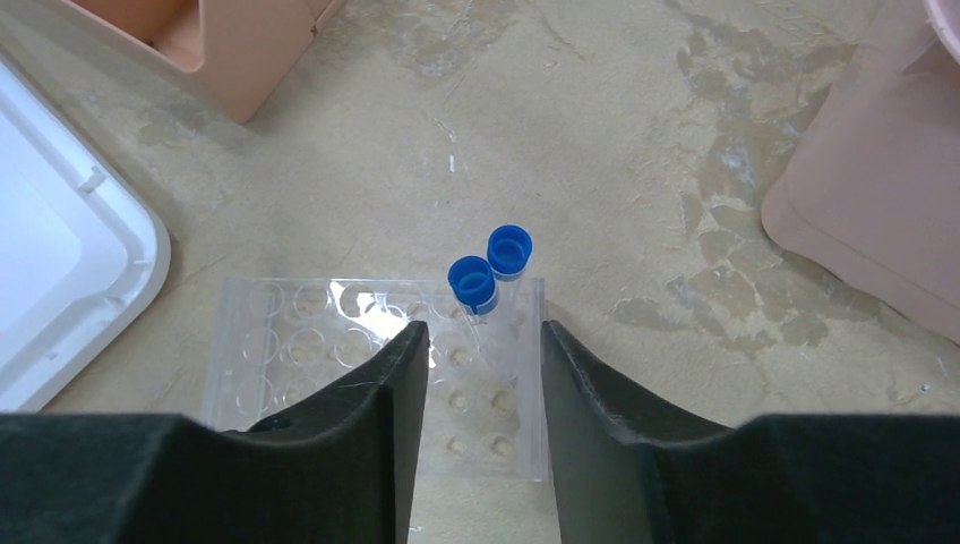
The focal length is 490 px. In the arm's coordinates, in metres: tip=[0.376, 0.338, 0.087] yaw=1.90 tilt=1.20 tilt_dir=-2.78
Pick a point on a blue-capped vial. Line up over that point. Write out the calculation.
Blue-capped vial: at (471, 278)
Where the gripper would land: (497, 362)
Gap right in the picture ~ -0.002 m
Gap up in the picture ~ 0.012 m
Picture right, in the arm's axes = (cos(yaw), sin(yaw)) = (cos(1.90), sin(1.90)) = (-0.323, 0.946)
Picture up, in the arm's axes = (-sin(yaw), cos(yaw)) = (-0.946, -0.323)
Move = gap right * picture right + gap up * picture up = -0.002 * (-0.323, 0.946) + 0.012 * (-0.946, -0.323) = (-0.011, -0.006) m
Target = tip + move = (0.376, 0.338) + (-0.011, -0.006) = (0.365, 0.332) m
Distance to move = sqrt((-0.011)**2 + (-0.006)**2) = 0.013 m
Lined up already (within 0.02 m)? 0.013 < 0.02, so yes
